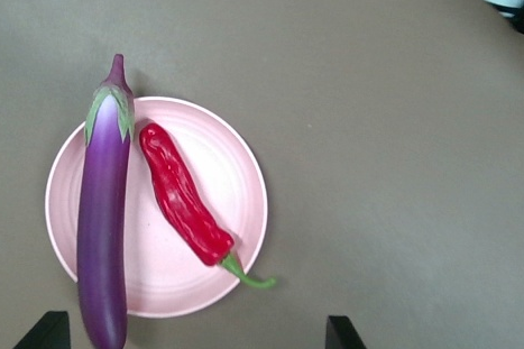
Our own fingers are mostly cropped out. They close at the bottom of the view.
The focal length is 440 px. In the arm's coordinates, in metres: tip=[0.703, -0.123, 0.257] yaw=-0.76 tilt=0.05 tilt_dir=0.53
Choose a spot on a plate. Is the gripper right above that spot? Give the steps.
Plate: pixel (228, 176)
Going straight down, the gripper lands at: (211, 236)
Gap right in the picture ≈ 0.016 m
Gap up in the picture ≈ 0.050 m
Picture right, in the arm's axes = (cos(yaw), sin(yaw)) = (cos(-0.76), sin(-0.76)) = (0.725, -0.689)
Picture up, in the arm's axes = (-sin(yaw), cos(yaw)) = (0.689, 0.725)
Move = gap right × picture right + gap up × picture up = 0.016 × (0.725, -0.689) + 0.050 × (0.689, 0.725) = (0.046, 0.025) m
Target = tip + move = (0.703, -0.123) + (0.046, 0.025) = (0.749, -0.098) m
Length of the move = √(0.046² + 0.025²) = 0.052 m
Lined up (within 0.02 m)? 0.052 ≥ 0.02, so no
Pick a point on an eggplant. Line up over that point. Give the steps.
Eggplant: pixel (104, 231)
Going straight down, the gripper lands at: (211, 236)
Gap right in the picture ≈ -0.086 m
Gap up in the picture ≈ 0.009 m
Picture right, in the arm's axes = (cos(yaw), sin(yaw)) = (cos(-0.76), sin(-0.76)) = (0.725, -0.689)
Picture up, in the arm's axes = (-sin(yaw), cos(yaw)) = (0.689, 0.725)
Move = gap right × picture right + gap up × picture up = -0.086 × (0.725, -0.689) + 0.009 × (0.689, 0.725) = (-0.056, 0.066) m
Target = tip + move = (0.703, -0.123) + (-0.056, 0.066) = (0.647, -0.057) m
Length of the move = √((-0.056)² + 0.066²) = 0.087 m
Lined up before the move (within 0.02 m)? 0.087 ≥ 0.02, so no
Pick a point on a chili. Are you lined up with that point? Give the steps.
Chili: pixel (183, 207)
Going straight down, the gripper lands at: (211, 236)
Gap right in the picture ≈ -0.023 m
Gap up in the picture ≈ 0.025 m
Picture right, in the arm's axes = (cos(yaw), sin(yaw)) = (cos(-0.76), sin(-0.76)) = (0.725, -0.689)
Picture up, in the arm's axes = (-sin(yaw), cos(yaw)) = (0.689, 0.725)
Move = gap right × picture right + gap up × picture up = -0.023 × (0.725, -0.689) + 0.025 × (0.689, 0.725) = (0.001, 0.034) m
Target = tip + move = (0.703, -0.123) + (0.001, 0.034) = (0.704, -0.089) m
Length of the move = √(0.001² + 0.034²) = 0.034 m
Lined up (within 0.02 m)? 0.034 ≥ 0.02, so no
